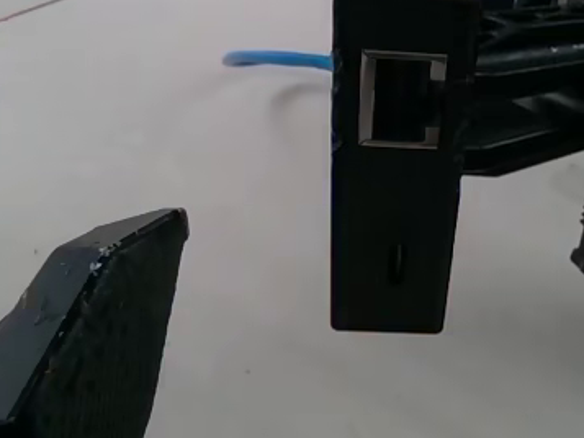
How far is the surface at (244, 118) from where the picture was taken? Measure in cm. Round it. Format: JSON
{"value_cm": 37}
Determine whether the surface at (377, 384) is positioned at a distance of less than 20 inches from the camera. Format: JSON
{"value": true}
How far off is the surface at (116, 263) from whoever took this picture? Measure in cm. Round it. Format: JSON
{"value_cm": 8}
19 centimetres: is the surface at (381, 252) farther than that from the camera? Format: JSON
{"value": false}
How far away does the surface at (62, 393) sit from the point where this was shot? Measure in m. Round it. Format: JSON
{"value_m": 0.07}
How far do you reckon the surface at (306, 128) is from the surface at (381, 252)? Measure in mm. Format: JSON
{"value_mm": 281}
